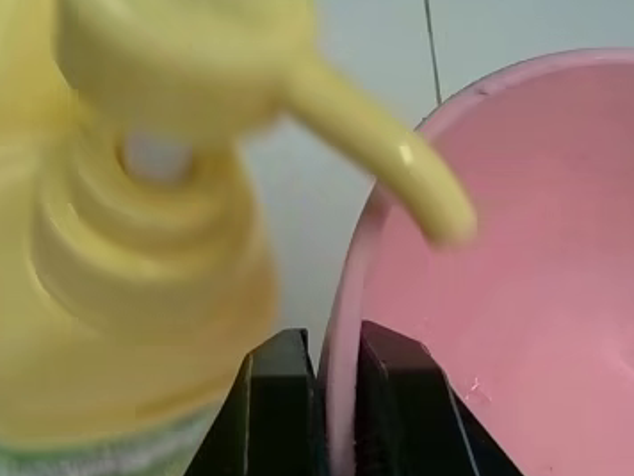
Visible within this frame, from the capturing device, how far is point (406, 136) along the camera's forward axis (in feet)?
0.269

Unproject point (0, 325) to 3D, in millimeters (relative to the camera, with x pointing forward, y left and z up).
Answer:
(112, 52, -14)

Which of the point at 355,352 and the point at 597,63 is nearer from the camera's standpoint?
the point at 355,352

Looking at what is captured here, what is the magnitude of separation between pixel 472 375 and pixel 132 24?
89mm

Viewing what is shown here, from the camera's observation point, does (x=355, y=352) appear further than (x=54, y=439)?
No

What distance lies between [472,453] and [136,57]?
0.053 metres

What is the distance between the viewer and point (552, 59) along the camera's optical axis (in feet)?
0.345

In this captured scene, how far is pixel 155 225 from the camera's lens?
0.336 ft

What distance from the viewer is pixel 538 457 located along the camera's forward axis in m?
0.133

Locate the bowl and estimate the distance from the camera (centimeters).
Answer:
[611, 396], 14.2 centimeters

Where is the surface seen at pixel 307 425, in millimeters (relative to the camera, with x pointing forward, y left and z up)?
(68, 1, -18)

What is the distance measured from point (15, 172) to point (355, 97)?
6.6 centimetres

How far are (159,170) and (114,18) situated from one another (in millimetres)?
27

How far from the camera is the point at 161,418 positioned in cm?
13.3

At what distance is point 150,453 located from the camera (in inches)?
5.94

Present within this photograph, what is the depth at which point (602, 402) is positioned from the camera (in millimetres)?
141

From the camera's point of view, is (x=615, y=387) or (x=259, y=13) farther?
(x=615, y=387)

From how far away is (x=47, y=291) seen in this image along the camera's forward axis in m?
0.113
